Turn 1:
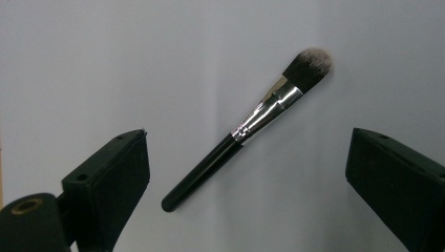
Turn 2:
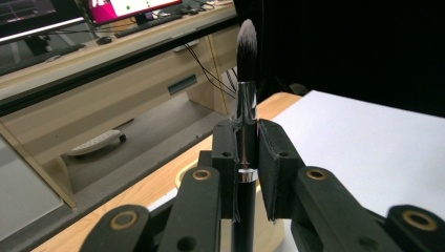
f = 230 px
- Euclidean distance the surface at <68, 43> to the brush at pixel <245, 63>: 204.7 cm
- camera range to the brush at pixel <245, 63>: 8.6 cm
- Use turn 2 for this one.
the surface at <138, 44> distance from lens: 116.1 cm
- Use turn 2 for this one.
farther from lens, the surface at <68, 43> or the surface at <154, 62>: the surface at <68, 43>
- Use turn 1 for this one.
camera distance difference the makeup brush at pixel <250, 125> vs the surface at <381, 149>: 6.0 cm
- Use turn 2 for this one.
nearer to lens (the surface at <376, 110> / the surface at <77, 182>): the surface at <376, 110>
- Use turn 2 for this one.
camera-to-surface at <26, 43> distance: 132.4 cm
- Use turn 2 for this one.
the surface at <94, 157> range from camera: 173.1 cm
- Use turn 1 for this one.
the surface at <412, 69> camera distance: 11.3 cm
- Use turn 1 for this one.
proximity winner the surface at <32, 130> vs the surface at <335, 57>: the surface at <335, 57>
